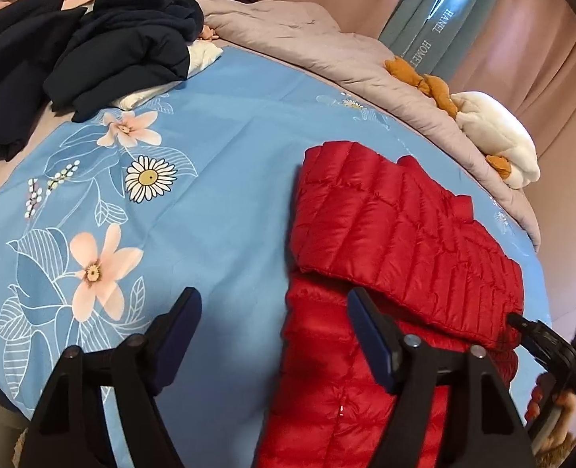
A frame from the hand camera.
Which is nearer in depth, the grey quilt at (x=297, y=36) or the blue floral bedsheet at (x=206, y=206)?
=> The blue floral bedsheet
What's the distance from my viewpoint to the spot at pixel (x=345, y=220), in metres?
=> 0.205 metres
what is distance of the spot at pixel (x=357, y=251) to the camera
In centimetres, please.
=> 18.8 centimetres
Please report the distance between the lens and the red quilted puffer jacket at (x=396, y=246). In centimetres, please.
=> 20.4 centimetres
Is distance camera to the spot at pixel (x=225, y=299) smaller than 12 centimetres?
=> No
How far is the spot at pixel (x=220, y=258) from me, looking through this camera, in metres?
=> 0.205 metres
